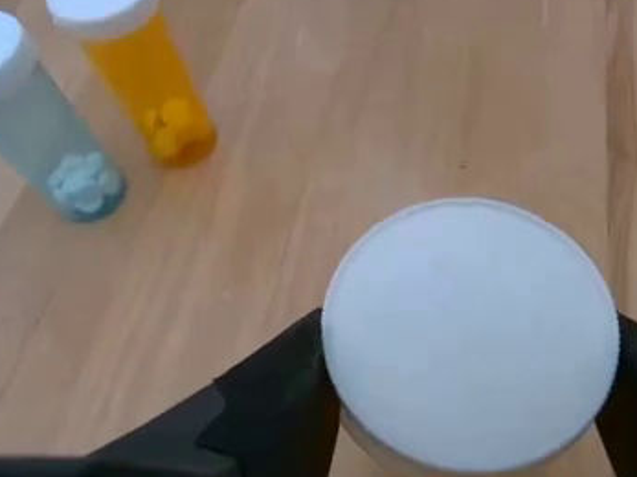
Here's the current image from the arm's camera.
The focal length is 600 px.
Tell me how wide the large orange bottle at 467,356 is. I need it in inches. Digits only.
1.7
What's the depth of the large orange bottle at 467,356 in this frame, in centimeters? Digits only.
8.6
